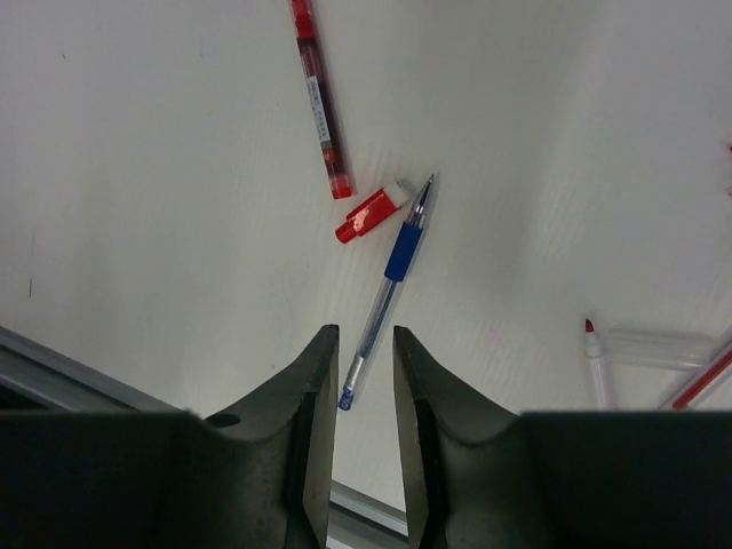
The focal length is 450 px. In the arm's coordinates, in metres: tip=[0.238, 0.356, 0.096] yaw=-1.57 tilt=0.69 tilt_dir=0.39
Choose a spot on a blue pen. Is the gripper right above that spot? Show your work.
Blue pen: at (405, 246)
Going straight down, the gripper lands at: (418, 279)
Offset right in the picture ≈ -0.005 m
Offset up in the picture ≈ 0.018 m
Picture right, in the arm's axes = (cos(yaw), sin(yaw)) = (cos(-1.57), sin(-1.57)) = (0.001, -1.000)
Picture up, in the arm's axes = (-sin(yaw), cos(yaw)) = (1.000, 0.001)
Move = offset right * picture right + offset up * picture up = -0.005 * (0.001, -1.000) + 0.018 * (1.000, 0.001) = (0.018, 0.005) m
Goal = tip + move = (0.238, 0.356) + (0.018, 0.005) = (0.256, 0.361) m
Length of the move = sqrt(0.018^2 + 0.005^2) = 0.019 m
Lined up (within 0.02 m)? 0.019 < 0.02, so yes
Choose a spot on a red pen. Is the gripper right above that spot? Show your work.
Red pen: at (309, 45)
Going straight down, the gripper lands at: (418, 279)
Offset right in the picture ≈ -0.050 m
Offset up in the picture ≈ 0.111 m
Picture right, in the arm's axes = (cos(yaw), sin(yaw)) = (cos(-1.57), sin(-1.57)) = (0.001, -1.000)
Picture up, in the arm's axes = (-sin(yaw), cos(yaw)) = (1.000, 0.001)
Move = offset right * picture right + offset up * picture up = -0.050 * (0.001, -1.000) + 0.111 * (1.000, 0.001) = (0.111, 0.050) m
Goal = tip + move = (0.238, 0.356) + (0.111, 0.050) = (0.349, 0.406) m
Length of the move = sqrt(0.111^2 + 0.050^2) = 0.122 m
Lined up (within 0.02 m)? 0.122 >= 0.02, so no
